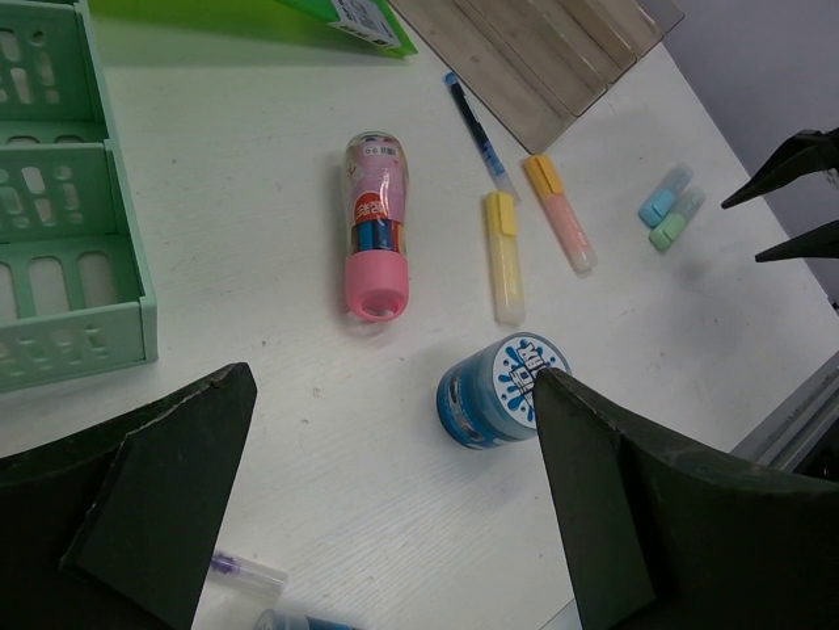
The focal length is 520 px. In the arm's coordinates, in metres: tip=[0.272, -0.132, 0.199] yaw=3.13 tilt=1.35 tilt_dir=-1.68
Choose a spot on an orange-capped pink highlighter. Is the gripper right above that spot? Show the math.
Orange-capped pink highlighter: at (540, 167)
Spot straight below the gripper: (271, 470)
Error right in the image: about 0.207 m
Error up in the image: about 0.284 m
Image right, in the arm's axes = (cos(yaw), sin(yaw)) = (cos(3.13), sin(3.13)) = (-1.000, 0.012)
Image up, in the arm's axes = (-sin(yaw), cos(yaw)) = (-0.012, -1.000)
Move = error right * image right + error up * image up = 0.207 * (-1.000, 0.012) + 0.284 * (-0.012, -1.000) = (-0.210, -0.282) m
Target = tip + move = (0.272, -0.132) + (-0.210, -0.282) = (0.062, -0.414) m
Length of the move = sqrt((-0.210)^2 + (-0.282)^2) = 0.352 m
Lined up (within 0.02 m)? 0.352 >= 0.02, so no
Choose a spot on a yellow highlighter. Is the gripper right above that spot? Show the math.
Yellow highlighter: at (500, 204)
Spot straight below the gripper: (271, 470)
Error right in the image: about 0.157 m
Error up in the image: about 0.226 m
Image right, in the arm's axes = (cos(yaw), sin(yaw)) = (cos(3.13), sin(3.13)) = (-1.000, 0.012)
Image up, in the arm's axes = (-sin(yaw), cos(yaw)) = (-0.012, -1.000)
Move = error right * image right + error up * image up = 0.157 * (-1.000, 0.012) + 0.226 * (-0.012, -1.000) = (-0.160, -0.224) m
Target = tip + move = (0.272, -0.132) + (-0.160, -0.224) = (0.112, -0.356) m
Length of the move = sqrt((-0.160)^2 + (-0.224)^2) = 0.275 m
Lined up (within 0.02 m)? 0.275 >= 0.02, so no
